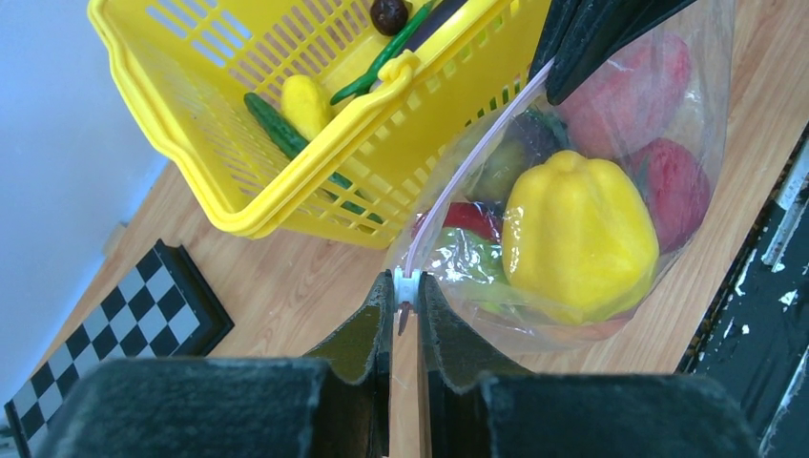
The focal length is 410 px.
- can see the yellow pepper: Yes
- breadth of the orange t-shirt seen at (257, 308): Can't see any orange t-shirt
